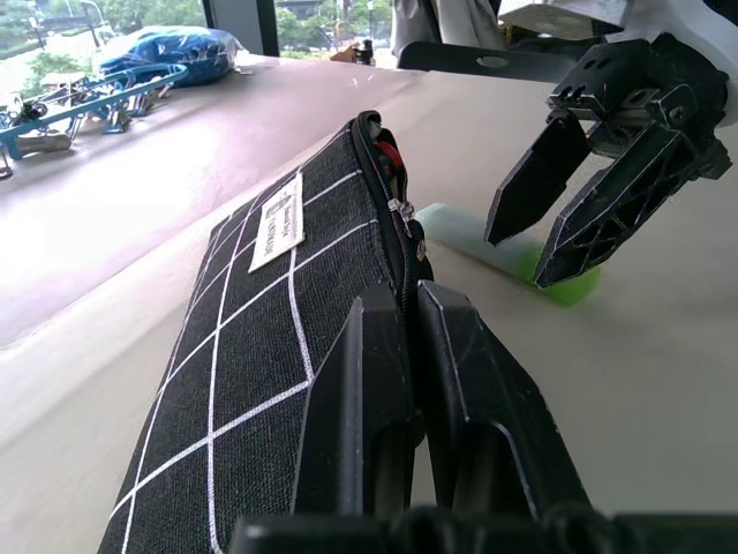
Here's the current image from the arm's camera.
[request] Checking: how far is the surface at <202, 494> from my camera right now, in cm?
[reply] 12
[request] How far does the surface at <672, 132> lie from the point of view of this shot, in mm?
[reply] 159
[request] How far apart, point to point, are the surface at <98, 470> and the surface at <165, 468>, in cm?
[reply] 4
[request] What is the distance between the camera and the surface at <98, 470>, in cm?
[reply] 16
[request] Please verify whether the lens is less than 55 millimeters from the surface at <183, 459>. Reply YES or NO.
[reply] NO
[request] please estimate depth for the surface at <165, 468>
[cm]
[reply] 13
